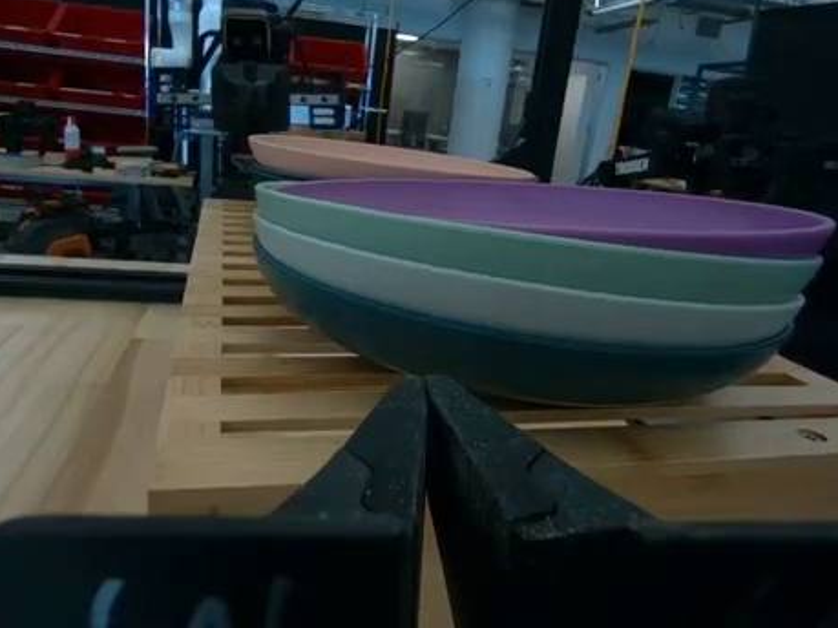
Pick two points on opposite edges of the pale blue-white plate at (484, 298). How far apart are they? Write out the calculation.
Actual size: about 13.9 cm
Edge pixels: (276, 257), (778, 334)
Apparent size = sqrt((778 - 276)^2 + (334 - 257)^2) = 508 px
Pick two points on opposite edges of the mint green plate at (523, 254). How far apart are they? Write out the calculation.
Actual size: about 15.3 cm
Edge pixels: (260, 213), (802, 289)
Apparent size = sqrt((802 - 260)^2 + (289 - 213)^2) = 547 px
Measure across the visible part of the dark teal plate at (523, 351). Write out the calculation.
Actual size: about 13.0 cm
Edge pixels: (285, 305), (741, 377)
Apparent size = sqrt((741 - 285)^2 + (377 - 305)^2) = 462 px
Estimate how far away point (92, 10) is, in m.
3.653
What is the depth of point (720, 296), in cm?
14.1
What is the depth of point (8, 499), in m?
0.367
